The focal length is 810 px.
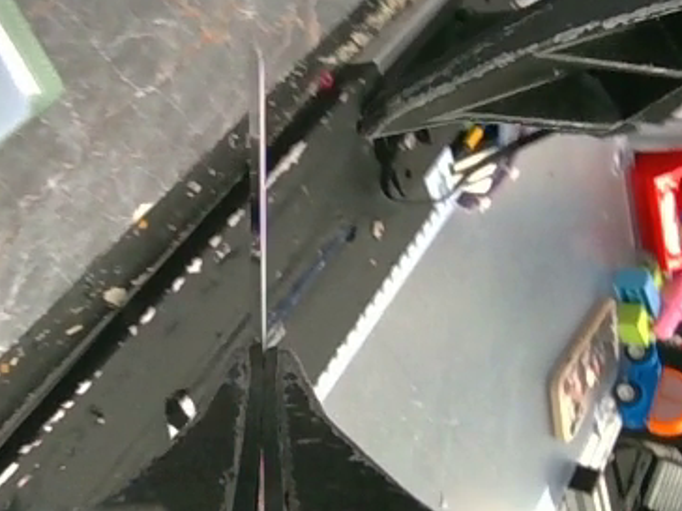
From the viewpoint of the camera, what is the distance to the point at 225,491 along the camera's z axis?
0.080 meters

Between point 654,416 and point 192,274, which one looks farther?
point 654,416

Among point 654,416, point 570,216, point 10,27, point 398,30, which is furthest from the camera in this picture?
point 654,416

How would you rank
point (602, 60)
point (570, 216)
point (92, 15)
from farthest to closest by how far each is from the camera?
1. point (570, 216)
2. point (92, 15)
3. point (602, 60)

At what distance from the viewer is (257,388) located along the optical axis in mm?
115

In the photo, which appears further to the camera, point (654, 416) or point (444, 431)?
point (654, 416)

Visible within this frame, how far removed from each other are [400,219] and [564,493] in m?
0.429

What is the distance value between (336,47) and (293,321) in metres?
0.146

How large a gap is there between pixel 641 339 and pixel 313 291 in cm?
55.0

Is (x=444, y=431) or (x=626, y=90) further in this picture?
(x=444, y=431)

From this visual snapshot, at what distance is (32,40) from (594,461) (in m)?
0.746

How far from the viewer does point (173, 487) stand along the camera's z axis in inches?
3.16

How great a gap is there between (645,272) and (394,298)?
43.4 cm

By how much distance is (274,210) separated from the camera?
0.402 m

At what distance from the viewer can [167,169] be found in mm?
341

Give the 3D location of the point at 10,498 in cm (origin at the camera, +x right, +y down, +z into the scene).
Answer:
(-12.3, 9.1, 29.2)

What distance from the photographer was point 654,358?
2.913ft

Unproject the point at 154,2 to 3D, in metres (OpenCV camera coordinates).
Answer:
(-0.076, -0.103, 0.325)

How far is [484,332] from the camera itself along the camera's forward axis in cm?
61.1

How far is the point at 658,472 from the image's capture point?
4031mm

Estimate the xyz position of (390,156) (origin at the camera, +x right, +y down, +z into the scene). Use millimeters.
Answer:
(28, -57, 470)

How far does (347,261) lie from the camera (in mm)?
453

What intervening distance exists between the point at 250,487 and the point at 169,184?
0.275 metres
